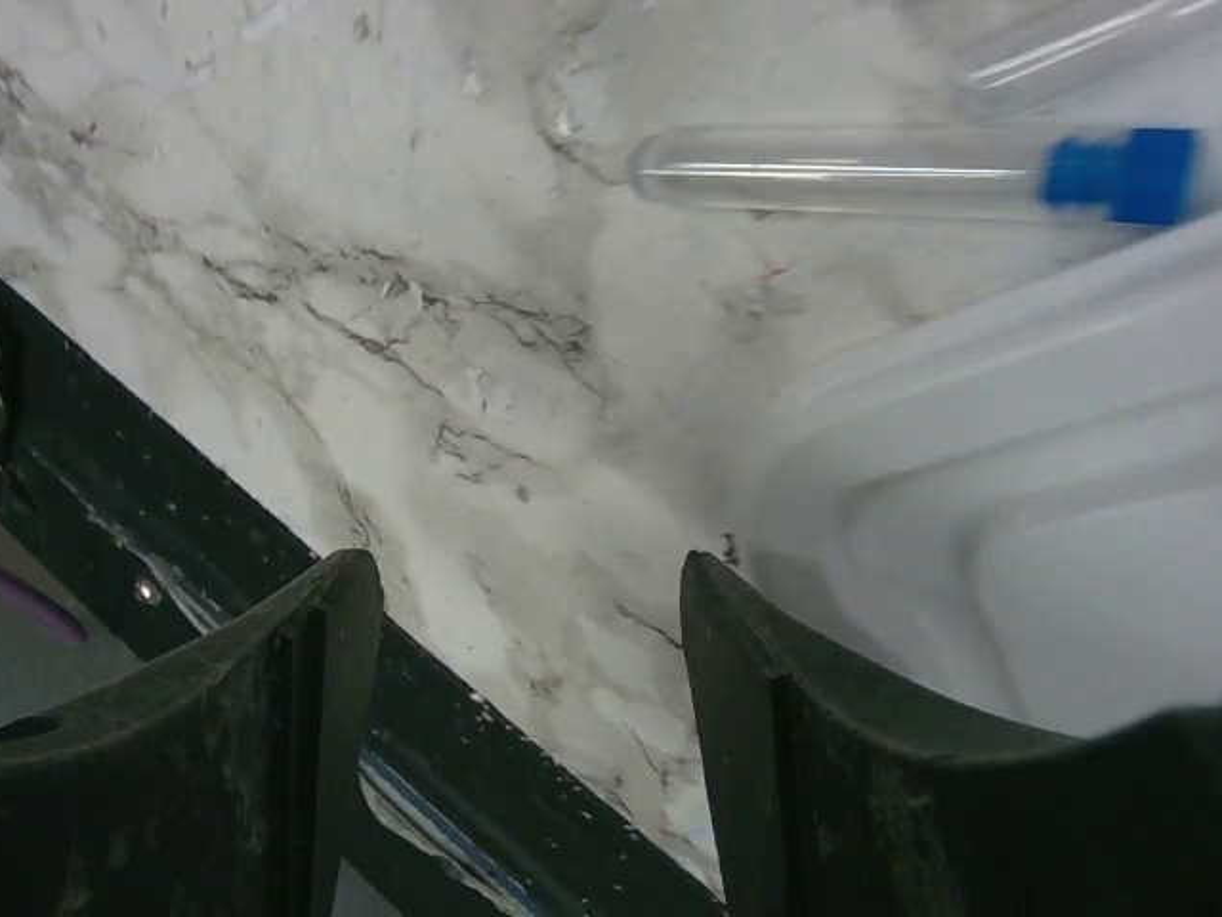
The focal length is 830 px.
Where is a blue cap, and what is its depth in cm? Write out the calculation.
Location: (1127, 172)
Endpoints: (1119, 140), (1119, 222)
Apparent size = 222 - 140 = 82 px
Physical size ~ 1.1 cm
Distance = focal length * physical size / apparent size = 830 * 1.1 / 82 = 11.1 cm
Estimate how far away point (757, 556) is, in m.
0.17
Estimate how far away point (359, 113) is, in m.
0.19
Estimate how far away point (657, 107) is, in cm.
15.1
